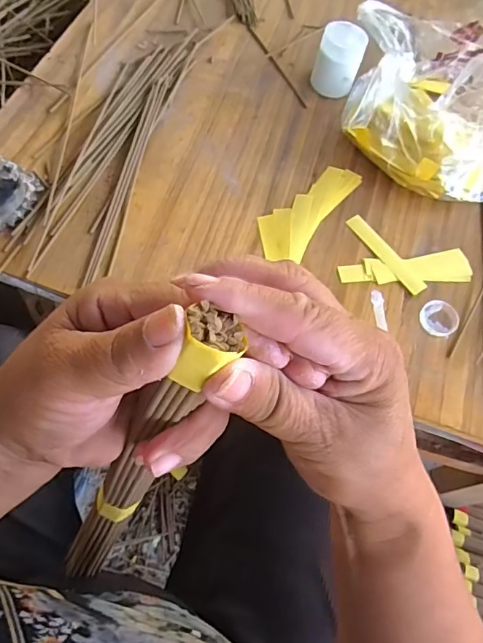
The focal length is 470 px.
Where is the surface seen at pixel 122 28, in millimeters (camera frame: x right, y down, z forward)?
(-155, -383, 613)

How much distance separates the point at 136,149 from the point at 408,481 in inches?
18.16

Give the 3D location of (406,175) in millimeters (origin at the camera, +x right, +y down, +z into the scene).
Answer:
(185, -164, 527)

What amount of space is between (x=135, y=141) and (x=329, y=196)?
22.7cm

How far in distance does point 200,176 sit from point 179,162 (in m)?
0.029

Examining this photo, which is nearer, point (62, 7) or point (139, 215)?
point (139, 215)

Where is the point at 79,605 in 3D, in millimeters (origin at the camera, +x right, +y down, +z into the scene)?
(-82, 144, 239)

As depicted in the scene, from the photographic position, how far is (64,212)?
48.0 centimetres

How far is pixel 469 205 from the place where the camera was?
549mm

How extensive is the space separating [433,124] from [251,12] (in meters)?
0.341

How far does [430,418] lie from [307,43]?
520 millimetres

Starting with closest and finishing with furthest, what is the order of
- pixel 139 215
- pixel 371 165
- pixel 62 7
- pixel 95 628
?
pixel 95 628, pixel 139 215, pixel 371 165, pixel 62 7

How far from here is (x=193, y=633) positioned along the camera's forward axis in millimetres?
255

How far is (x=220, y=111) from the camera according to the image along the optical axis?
572mm

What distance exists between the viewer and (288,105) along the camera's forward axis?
59.0 cm

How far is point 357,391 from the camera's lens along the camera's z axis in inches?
6.79

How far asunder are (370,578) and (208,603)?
202 mm

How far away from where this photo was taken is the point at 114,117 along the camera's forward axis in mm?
536

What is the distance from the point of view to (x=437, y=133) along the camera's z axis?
48.0 cm

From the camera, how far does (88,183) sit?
0.501 metres

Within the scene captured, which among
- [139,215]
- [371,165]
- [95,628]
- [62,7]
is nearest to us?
[95,628]

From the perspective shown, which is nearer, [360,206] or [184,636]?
[184,636]

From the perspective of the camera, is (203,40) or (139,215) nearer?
(139,215)
